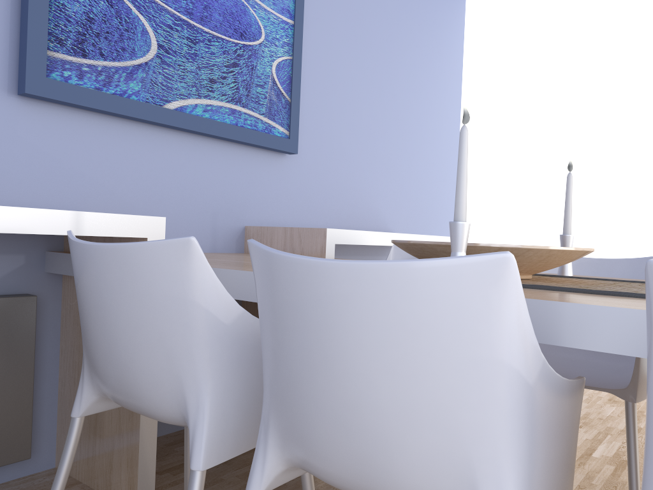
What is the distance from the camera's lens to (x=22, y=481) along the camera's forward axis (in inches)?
69.6

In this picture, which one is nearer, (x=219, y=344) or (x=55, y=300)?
(x=219, y=344)

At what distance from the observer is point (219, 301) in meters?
1.06

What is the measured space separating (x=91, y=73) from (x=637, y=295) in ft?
5.57

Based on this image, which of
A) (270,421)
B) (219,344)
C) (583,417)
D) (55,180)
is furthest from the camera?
(583,417)

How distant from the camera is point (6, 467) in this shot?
1.76 meters

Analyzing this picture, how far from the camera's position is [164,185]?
2176 mm

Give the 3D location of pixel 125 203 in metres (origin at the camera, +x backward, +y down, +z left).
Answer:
(-2.05, -0.15, 0.73)

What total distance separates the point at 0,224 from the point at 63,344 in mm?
703

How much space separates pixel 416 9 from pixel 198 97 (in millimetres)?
2040

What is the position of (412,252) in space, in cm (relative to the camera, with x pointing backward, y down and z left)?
(-139, 2, -21)

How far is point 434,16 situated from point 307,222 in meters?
1.94

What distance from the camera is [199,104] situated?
86.8 inches

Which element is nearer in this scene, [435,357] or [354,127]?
[435,357]

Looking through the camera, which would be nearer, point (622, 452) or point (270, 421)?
point (270, 421)

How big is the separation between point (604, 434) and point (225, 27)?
2.36m

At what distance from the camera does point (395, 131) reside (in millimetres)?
3512

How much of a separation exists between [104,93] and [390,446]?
161 centimetres

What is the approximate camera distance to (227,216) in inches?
96.0

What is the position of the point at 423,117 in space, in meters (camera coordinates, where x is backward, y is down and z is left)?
(-3.78, -0.86, -0.65)

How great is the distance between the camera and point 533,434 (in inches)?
28.7

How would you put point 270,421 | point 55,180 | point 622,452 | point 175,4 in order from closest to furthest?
point 270,421, point 55,180, point 175,4, point 622,452

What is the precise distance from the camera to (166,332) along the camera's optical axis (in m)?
1.05
